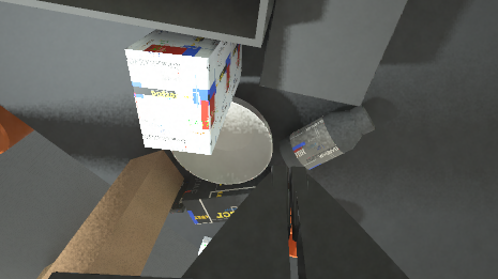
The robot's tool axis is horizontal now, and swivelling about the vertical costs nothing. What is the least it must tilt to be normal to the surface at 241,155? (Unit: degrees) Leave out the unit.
55
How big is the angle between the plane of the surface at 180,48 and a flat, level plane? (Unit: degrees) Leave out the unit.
90
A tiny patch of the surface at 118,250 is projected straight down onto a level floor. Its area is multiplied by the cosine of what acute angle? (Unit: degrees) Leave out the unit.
90
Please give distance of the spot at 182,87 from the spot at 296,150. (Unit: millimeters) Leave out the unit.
168
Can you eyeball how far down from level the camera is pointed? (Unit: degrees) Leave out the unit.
53
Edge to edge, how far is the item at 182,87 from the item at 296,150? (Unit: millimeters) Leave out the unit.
83
